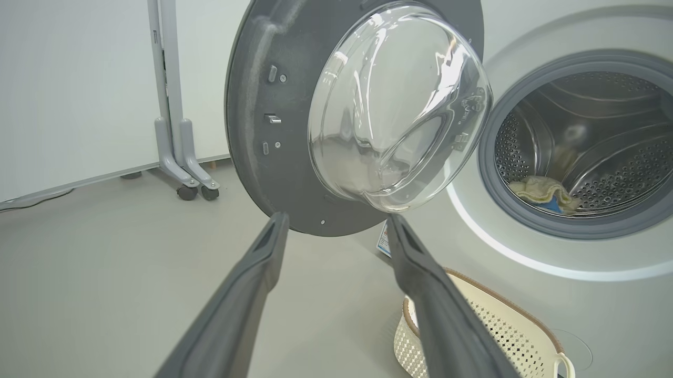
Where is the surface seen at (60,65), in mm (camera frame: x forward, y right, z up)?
(613, -703, 305)

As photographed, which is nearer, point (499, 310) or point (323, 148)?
point (323, 148)

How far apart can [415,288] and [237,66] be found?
0.267 metres

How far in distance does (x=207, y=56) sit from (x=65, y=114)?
0.429 meters

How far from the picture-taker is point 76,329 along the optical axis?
1.530ft

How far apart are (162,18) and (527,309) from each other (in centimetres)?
120.8

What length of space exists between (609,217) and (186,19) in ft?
3.739

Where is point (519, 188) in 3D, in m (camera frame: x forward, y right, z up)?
(0.698, 0.510, -0.011)

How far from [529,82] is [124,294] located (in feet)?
3.059

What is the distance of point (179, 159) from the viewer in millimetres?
960

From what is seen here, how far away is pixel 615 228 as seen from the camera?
42.4 cm

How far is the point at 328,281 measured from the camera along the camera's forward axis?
26.99 inches

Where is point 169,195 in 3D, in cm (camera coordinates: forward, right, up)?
(88.8, -57.9, -4.0)

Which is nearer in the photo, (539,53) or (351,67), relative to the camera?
(351,67)

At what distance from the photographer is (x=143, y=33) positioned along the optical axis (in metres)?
0.709

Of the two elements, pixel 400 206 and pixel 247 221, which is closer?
pixel 400 206

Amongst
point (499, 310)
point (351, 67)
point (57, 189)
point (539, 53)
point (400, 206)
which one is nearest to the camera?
point (351, 67)

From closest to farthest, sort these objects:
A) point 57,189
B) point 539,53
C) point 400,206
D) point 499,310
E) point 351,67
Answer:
point 351,67
point 400,206
point 539,53
point 499,310
point 57,189

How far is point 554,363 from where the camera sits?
0.449 meters

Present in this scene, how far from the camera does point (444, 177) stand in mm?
337

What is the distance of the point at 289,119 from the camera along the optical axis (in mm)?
302

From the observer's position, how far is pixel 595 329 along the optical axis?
46.6 cm

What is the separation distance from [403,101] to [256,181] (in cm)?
19.7
